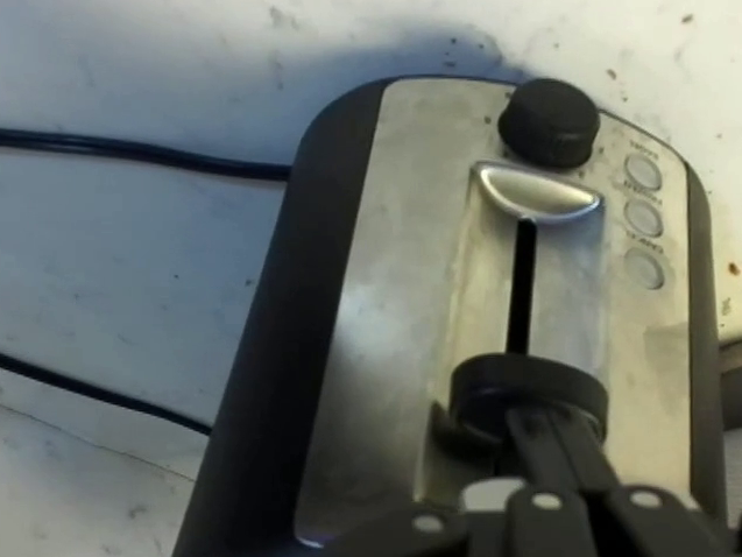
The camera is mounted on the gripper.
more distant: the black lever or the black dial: The black dial
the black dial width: 2.6 centimetres
